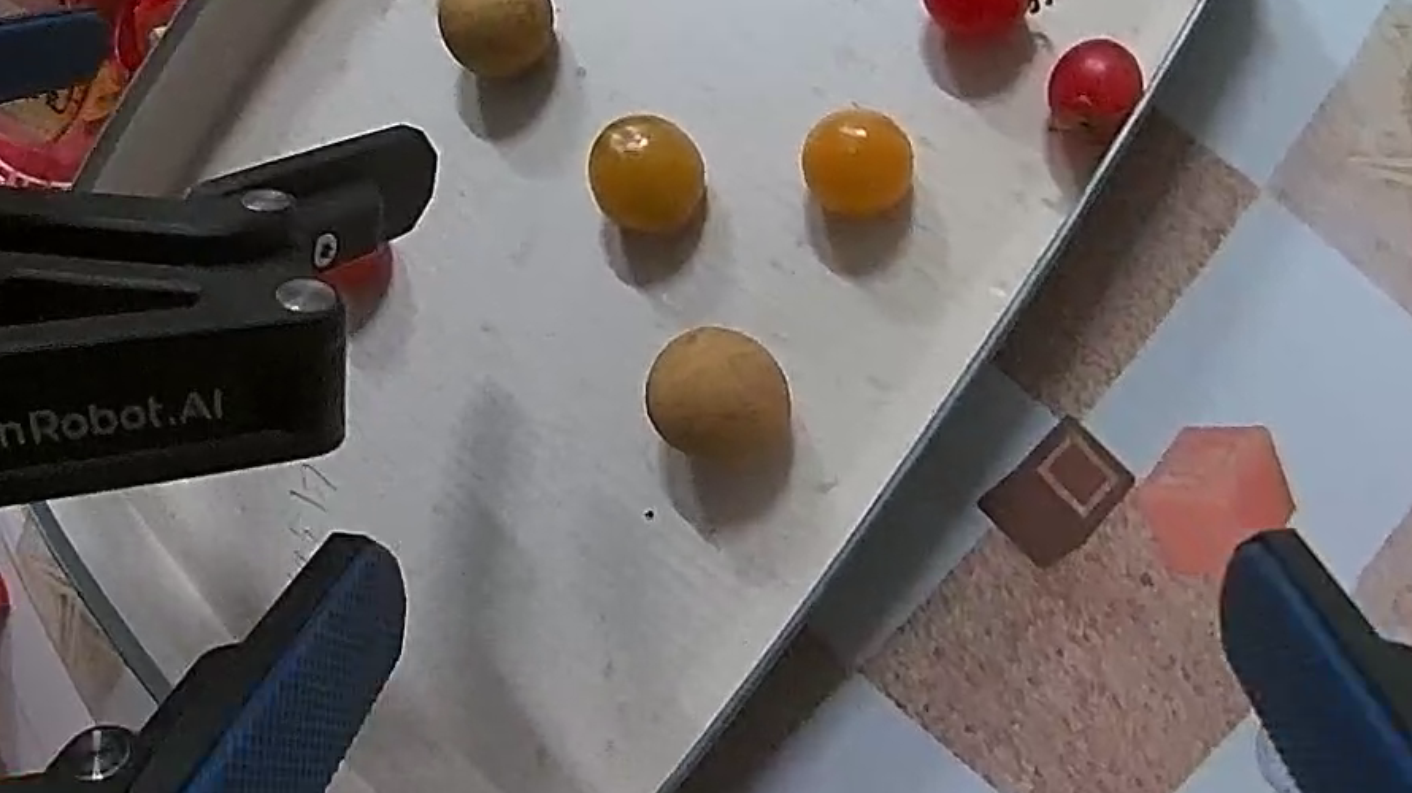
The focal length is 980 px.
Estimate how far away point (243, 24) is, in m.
0.228
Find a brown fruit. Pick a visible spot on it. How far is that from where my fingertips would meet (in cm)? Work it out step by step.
Where the fingertips would meet: at (817, 537), depth: about 12.9 cm
Brown fruit: at (714, 383), depth: about 17.5 cm
Ahead = object depth - fingertip depth = 17.5 - 12.9 = 4.6 cm
Right of the fingertips: about -1.8 cm
Down from the fingertips: about -1.6 cm
Total distance = sqrt(ahead^2 + right^2 + down^2) = sqrt(4.6^2 + (-1.8)^2 + (-1.6)^2) = 5.2 cm
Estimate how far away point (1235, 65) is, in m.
0.194
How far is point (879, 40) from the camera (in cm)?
20.6
